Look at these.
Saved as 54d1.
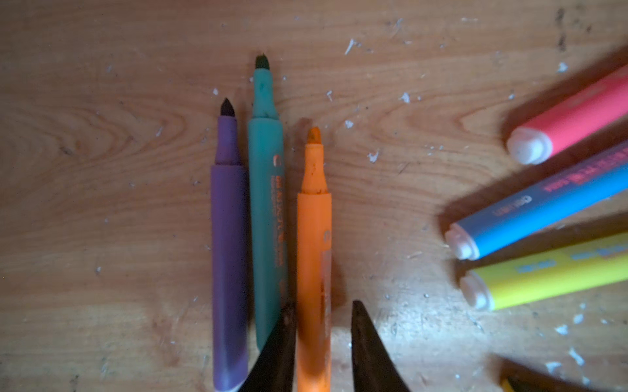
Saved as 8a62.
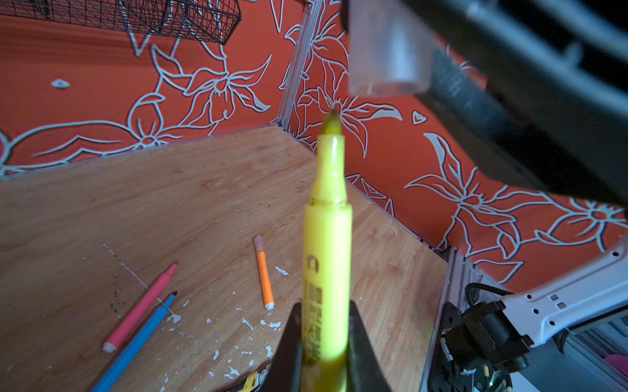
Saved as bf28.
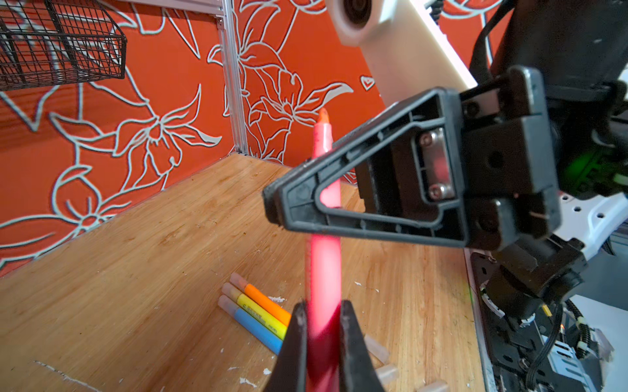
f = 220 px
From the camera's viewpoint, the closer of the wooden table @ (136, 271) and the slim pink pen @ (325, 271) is the slim pink pen.
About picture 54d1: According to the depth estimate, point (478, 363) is 10.4 cm from the camera.
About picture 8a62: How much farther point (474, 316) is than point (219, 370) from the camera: 7.4 cm.
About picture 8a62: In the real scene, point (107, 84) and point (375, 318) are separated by 67.0 cm, point to point.
